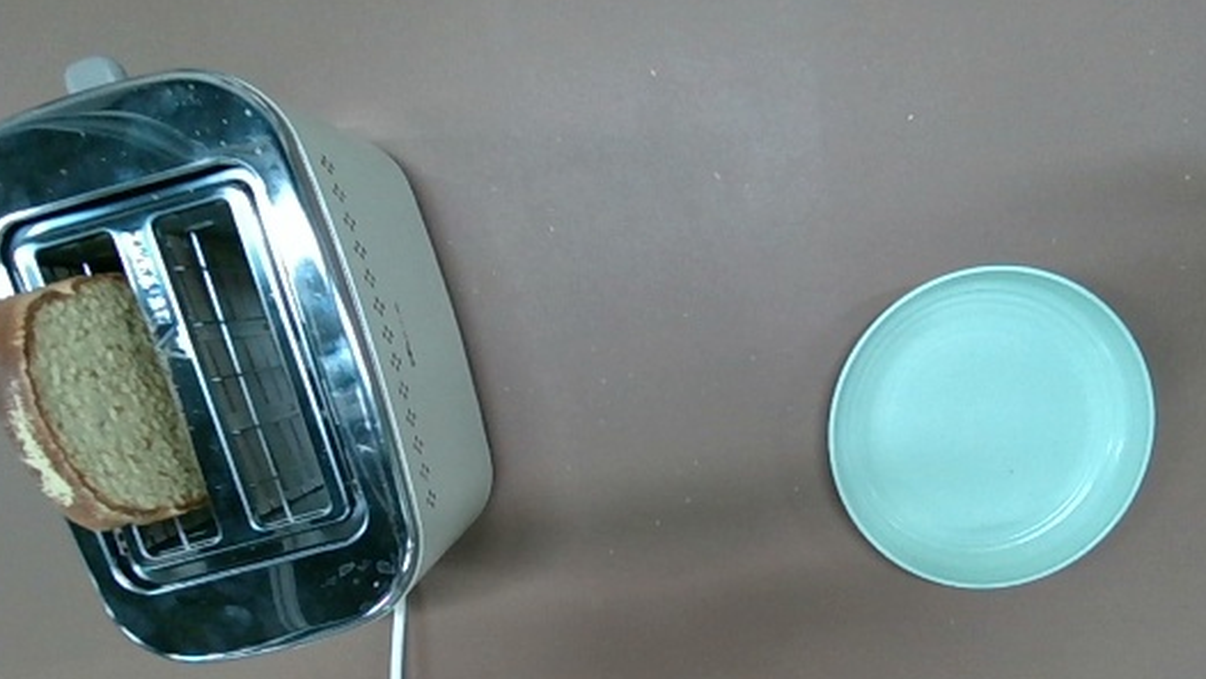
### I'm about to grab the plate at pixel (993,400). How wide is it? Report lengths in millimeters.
Around 200 mm across.

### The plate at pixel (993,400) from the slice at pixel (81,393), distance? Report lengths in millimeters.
Straight line: 483 mm.

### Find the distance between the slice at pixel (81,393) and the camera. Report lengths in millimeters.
It's 355 mm away.

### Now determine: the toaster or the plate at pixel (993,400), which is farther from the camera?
That would be the plate.

